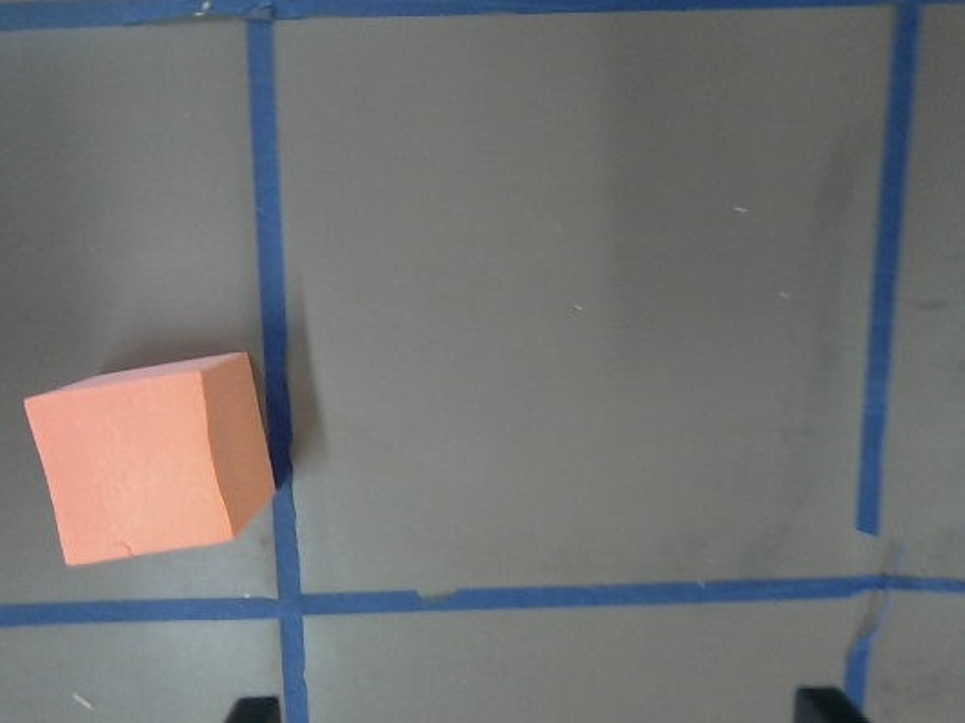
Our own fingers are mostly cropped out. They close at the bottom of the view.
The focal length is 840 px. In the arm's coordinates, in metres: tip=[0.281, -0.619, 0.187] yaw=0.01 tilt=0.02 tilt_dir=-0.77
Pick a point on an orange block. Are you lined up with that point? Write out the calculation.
Orange block: pixel (154, 456)
Spot straight below the gripper: (495, 494)
Gap right in the picture ≈ -0.118 m
Gap up in the picture ≈ 0.029 m
Picture right, in the arm's axes = (cos(yaw), sin(yaw)) = (cos(0.01), sin(0.01)) = (1.000, 0.010)
Picture up, in the arm's axes = (-sin(yaw), cos(yaw)) = (-0.010, 1.000)
Move = gap right × picture right + gap up × picture up = -0.118 × (1.000, 0.010) + 0.029 × (-0.010, 1.000) = (-0.118, 0.028) m
New position = tip + move = (0.281, -0.619) + (-0.118, 0.028) = (0.163, -0.591) m
Length of the move = √((-0.118)² + 0.028²) = 0.121 m
Lined up (within 0.02 m)? 0.121 ≥ 0.02, so no
